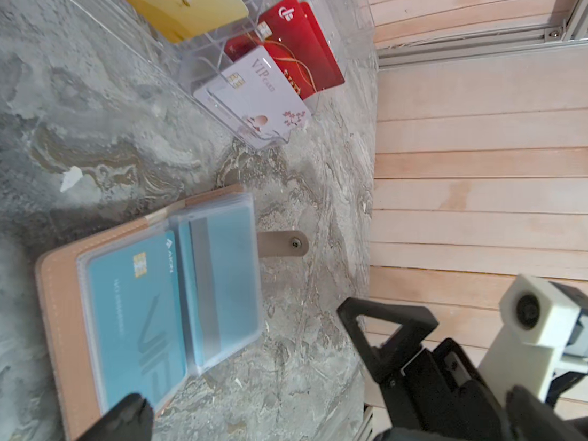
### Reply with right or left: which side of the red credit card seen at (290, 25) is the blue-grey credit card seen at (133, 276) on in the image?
left

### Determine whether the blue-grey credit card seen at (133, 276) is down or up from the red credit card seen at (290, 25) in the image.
down

